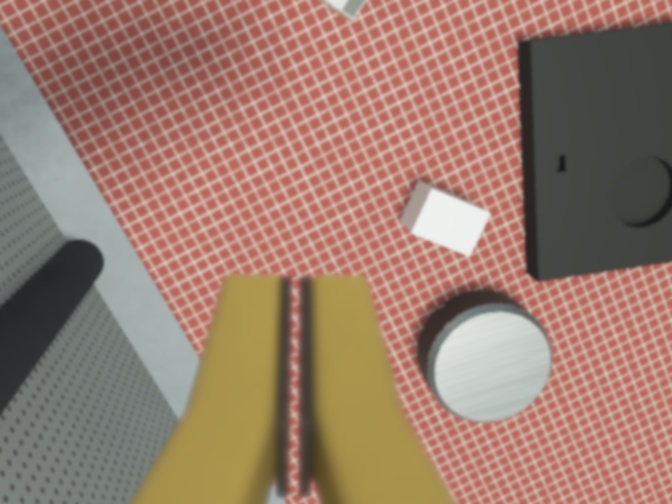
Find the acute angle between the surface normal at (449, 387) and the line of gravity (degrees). 0
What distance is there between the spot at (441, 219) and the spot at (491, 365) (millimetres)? 104
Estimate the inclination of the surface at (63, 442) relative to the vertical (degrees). 0
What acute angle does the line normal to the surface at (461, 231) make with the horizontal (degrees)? 90
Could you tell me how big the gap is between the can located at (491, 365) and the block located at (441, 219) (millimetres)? 35
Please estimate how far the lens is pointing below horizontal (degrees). 71
